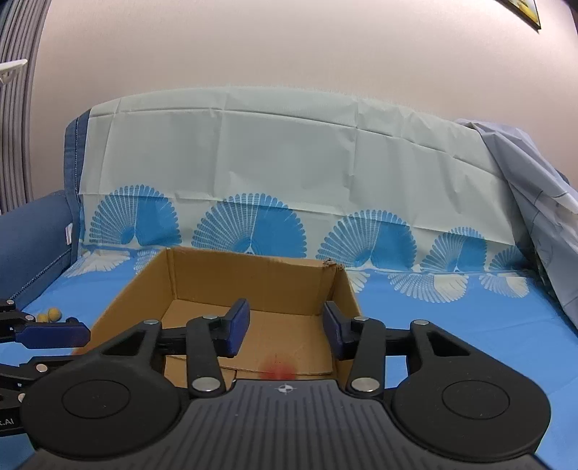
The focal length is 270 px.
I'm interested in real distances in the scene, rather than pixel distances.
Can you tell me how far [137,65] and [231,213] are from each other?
61.0cm

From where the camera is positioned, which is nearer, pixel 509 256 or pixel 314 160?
pixel 314 160

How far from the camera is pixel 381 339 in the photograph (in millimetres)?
83

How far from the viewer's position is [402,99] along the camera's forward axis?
0.713 meters

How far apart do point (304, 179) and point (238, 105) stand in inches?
9.56

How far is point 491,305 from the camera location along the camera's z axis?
52.3 centimetres

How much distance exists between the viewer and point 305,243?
2.148ft

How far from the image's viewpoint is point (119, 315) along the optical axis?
0.269 meters

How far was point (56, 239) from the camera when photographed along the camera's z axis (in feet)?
1.611

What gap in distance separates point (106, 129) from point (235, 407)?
772mm

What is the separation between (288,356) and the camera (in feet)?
1.174

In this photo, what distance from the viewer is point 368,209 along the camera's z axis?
646 mm

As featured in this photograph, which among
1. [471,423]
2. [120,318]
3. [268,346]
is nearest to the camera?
[471,423]

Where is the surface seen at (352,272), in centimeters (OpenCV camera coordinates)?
(15.9, 7.2, 64.5)

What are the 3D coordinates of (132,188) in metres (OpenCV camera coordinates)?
(-0.387, -0.136, 0.586)

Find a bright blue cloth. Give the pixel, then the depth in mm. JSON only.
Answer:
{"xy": [452, 318], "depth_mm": 484}

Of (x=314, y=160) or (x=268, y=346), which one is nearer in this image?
(x=268, y=346)

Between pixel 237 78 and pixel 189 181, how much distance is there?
1.161 feet
